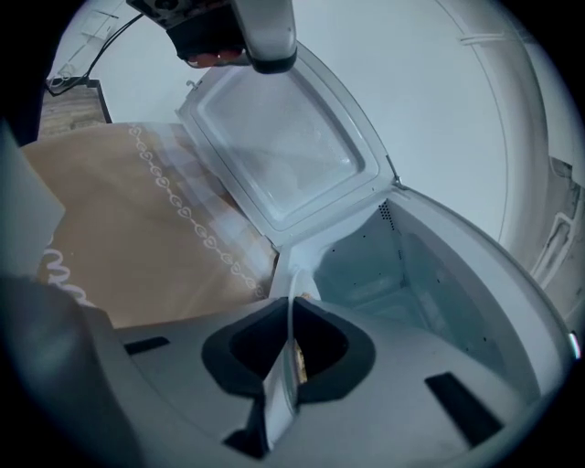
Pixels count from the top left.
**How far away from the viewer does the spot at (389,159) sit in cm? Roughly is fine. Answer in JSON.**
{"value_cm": 16}

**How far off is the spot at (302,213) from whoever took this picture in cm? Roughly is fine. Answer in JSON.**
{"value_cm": 22}

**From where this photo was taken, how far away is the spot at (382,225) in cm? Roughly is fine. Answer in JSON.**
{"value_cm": 20}

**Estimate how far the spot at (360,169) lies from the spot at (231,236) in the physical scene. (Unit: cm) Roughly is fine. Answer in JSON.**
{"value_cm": 22}

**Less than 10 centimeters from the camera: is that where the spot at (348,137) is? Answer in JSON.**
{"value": false}

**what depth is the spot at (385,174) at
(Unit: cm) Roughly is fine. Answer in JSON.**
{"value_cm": 17}

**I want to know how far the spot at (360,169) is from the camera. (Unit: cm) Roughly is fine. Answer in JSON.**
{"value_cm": 18}

